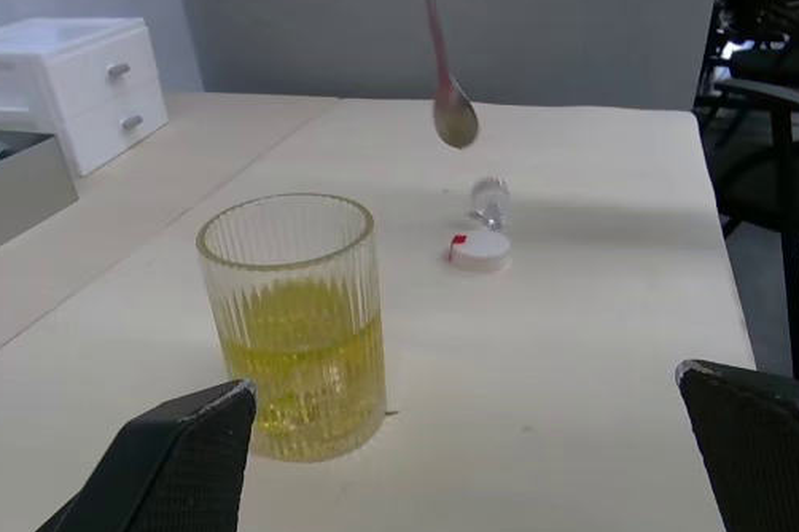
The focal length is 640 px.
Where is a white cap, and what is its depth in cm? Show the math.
Position in the image: (476, 250)
Opposite edges: (451, 250), (510, 250)
Span in the image = 510 - 451 = 59 px
Physical span ≈ 3.7 cm
Distance = focal length · physical span / span in the image = 640 · 3.7 / 59 = 40.1 cm
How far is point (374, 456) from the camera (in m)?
0.270
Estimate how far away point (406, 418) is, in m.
0.290
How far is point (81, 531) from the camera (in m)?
0.061
